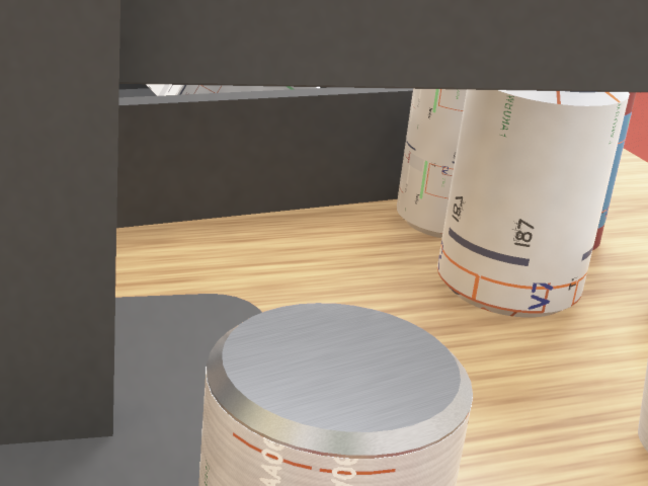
(1) Verify: the point at (33, 108) has smaller depth from the camera than the jar at (528, 196). Yes or no?
Solution: yes
(2) Verify: the point at (402, 329) has smaller depth from the camera than the point at (550, 191). Yes or no?
Solution: yes
(3) Verify: the point at (198, 324) has smaller depth from the camera than the point at (265, 46). Yes or no?
Solution: no
